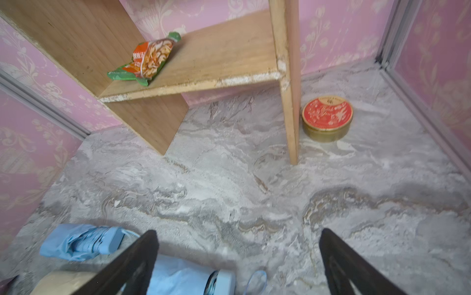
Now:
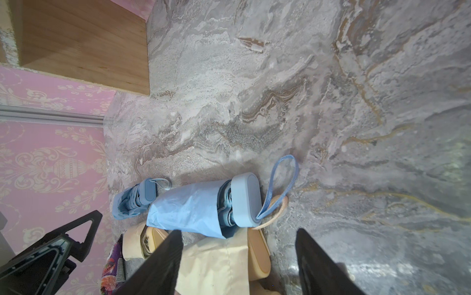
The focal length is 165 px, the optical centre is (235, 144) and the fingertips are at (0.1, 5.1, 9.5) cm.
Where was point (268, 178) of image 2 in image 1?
[243, 283]
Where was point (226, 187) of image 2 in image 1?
[212, 276]
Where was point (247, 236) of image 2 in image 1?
out of view
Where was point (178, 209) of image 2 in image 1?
[162, 278]
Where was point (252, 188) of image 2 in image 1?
[232, 286]
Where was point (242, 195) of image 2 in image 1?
[225, 289]
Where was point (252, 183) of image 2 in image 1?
[232, 282]
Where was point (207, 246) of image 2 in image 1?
out of view
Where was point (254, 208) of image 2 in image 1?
out of view
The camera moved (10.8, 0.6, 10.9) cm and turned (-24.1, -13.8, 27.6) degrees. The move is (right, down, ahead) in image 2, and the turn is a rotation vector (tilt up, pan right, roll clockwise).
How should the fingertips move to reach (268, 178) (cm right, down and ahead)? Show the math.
Same point in image 1: (243, 283)
Lens distortion: small, but non-square pixels can throw off triangulation
Depth ≈ 19.7 cm
Right of the camera ≈ 3.9 cm
Down from the camera ≈ 3.8 cm
Offset = (right, down, depth) - fingertips = (3.9, 3.8, 19.7) - (0.1, 5.1, 9.5) = (3.8, -1.3, 10.2) cm
Is that point where the fingertips would close? no
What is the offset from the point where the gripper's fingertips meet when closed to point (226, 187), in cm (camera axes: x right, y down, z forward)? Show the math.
Same point in image 1: (212, 276)
Lens distortion: small, but non-square pixels can throw off triangulation
Depth ≈ 19.7 cm
Right of the camera ≈ -1.1 cm
Down from the camera ≈ 4.7 cm
Offset = (right, down, depth) - fingertips = (-1.1, 4.7, 19.7) - (0.1, 5.1, 9.5) = (-1.2, -0.4, 10.2) cm
Is that point where the fingertips would close? no
